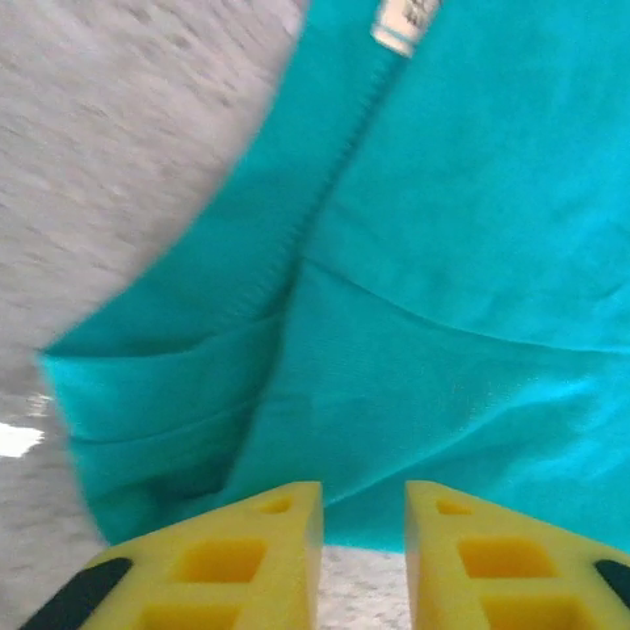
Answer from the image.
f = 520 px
Question: gripper needs to line up with the teal cloth at (473, 272). which way should it move sideways, left or right?
Answer: Right.

Question: What camera-frame translation would place the teal cloth at (473, 272) exactly where the small white fabric label at (403, 20) is (left/right, up/down, forward/back)? No need to be exact.
Answer: Left: 2 centimetres, up: 5 centimetres and back: 1 centimetre.

